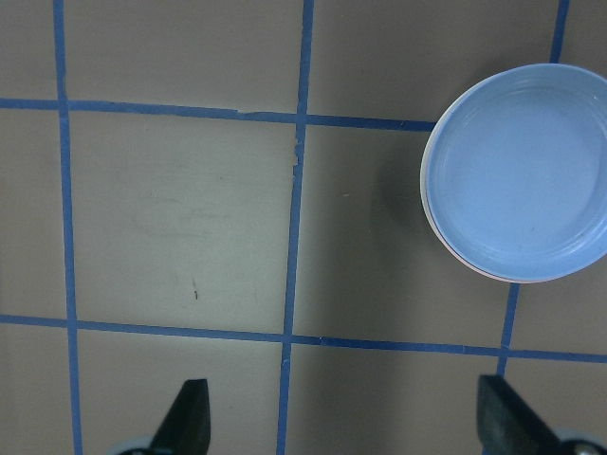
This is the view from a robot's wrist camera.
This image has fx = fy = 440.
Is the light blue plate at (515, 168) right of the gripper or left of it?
In this image, the light blue plate sits on the gripper's right.

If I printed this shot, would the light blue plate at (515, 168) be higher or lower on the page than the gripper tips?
In the shot, the light blue plate at (515, 168) appears higher than the gripper tips.

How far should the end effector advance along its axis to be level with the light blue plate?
Along the gripper's pointing direction, the light blue plate lies ahead of the fingertips by 11.5 in.

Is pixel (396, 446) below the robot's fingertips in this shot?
Yes.

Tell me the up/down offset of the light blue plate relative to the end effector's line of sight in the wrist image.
In end-effector coordinates, the vertical delta from the gripper's pointing axis to the light blue plate is 3.5 in up.

